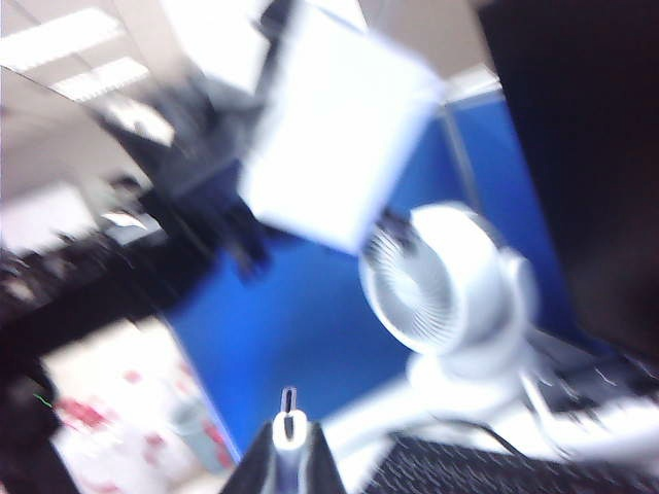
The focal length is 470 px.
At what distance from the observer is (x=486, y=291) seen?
681 millimetres

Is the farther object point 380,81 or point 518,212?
point 518,212

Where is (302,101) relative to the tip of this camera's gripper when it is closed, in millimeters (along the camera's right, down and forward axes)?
(-1, -82, 50)

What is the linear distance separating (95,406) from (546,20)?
2922 mm

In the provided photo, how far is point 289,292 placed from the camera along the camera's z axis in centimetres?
83.2

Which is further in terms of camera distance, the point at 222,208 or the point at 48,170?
the point at 48,170

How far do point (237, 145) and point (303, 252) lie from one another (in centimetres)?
62.9

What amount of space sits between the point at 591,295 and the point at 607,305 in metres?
0.018

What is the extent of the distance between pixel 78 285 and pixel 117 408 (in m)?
2.680

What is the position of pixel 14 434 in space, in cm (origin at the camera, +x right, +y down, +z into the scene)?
(-28.4, 16.8, 41.4)

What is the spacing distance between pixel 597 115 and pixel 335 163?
28.9 cm

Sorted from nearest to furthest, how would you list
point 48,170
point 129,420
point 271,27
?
point 271,27 → point 129,420 → point 48,170

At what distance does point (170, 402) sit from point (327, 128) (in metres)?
2.856

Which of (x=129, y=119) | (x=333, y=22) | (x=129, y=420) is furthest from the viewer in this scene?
(x=129, y=420)

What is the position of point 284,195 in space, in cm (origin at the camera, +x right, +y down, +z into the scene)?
(-1.7, -1.7, 15.6)

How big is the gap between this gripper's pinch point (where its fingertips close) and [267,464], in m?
0.014

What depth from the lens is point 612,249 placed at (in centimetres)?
41.3

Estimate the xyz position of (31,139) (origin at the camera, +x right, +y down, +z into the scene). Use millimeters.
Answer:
(-2594, -905, 4009)

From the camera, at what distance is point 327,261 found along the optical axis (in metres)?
0.838

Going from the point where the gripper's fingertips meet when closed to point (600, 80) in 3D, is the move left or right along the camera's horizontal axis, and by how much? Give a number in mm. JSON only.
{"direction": "right", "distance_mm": 199}

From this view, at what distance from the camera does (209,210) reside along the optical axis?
23.1cm

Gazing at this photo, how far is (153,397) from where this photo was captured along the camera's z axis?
2662 mm

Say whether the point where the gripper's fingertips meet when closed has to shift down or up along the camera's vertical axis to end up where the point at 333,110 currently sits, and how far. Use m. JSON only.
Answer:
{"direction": "up", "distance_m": 0.080}

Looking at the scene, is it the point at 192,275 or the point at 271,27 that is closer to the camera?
the point at 271,27

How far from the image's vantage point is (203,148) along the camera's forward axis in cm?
20.6

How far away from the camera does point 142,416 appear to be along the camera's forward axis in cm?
267.2

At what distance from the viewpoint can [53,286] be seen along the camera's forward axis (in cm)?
34.6
